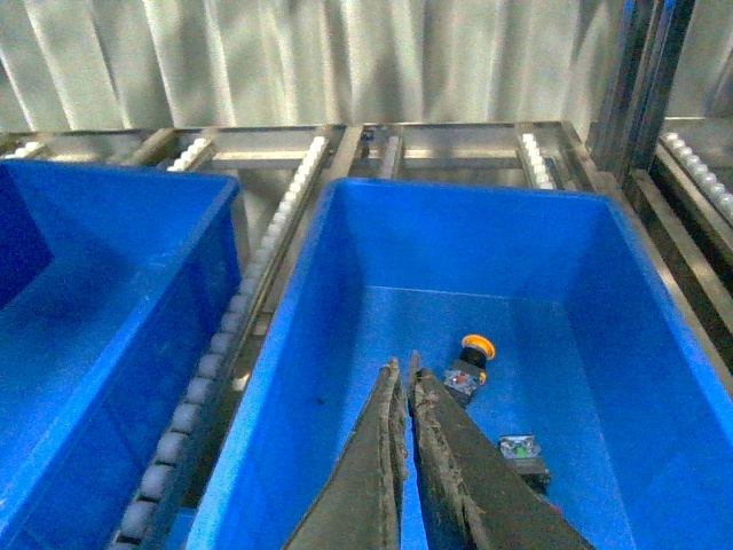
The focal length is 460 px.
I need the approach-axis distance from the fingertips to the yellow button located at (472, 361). 0.331 m.
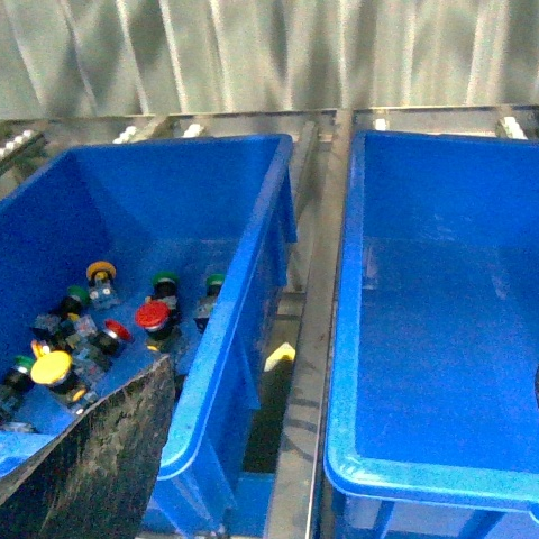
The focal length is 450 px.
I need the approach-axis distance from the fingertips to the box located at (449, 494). 0.076 m.
